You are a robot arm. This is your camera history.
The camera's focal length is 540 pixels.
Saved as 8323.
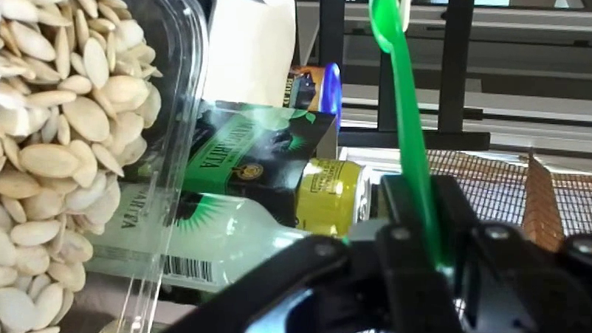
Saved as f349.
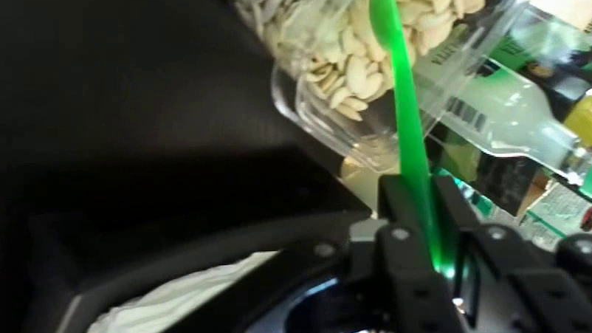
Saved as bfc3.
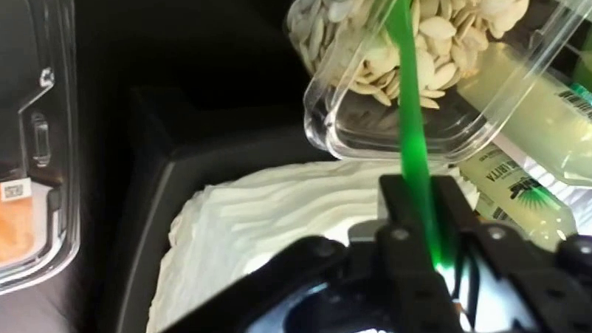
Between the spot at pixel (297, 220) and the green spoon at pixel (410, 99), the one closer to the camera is the green spoon at pixel (410, 99).
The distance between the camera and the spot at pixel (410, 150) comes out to 0.163m.
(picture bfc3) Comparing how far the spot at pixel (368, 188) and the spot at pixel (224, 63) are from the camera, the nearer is the spot at pixel (224, 63).
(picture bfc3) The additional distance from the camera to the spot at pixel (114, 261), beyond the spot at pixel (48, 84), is 0.059m.
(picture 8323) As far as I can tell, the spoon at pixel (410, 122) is 0.170m from the camera.
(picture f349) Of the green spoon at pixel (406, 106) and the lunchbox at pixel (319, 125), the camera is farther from the lunchbox.
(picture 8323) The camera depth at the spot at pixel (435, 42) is 3.071m.
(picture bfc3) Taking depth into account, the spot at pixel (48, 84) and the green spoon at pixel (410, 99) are 0.140m apart.
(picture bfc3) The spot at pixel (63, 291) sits 0.302m from the camera.
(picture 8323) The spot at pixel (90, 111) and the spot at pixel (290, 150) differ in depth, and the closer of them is the spot at pixel (90, 111).
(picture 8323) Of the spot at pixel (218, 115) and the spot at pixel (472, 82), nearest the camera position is the spot at pixel (218, 115).
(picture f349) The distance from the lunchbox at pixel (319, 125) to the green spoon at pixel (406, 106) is 0.102m.
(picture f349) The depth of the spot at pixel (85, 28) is 0.207m.
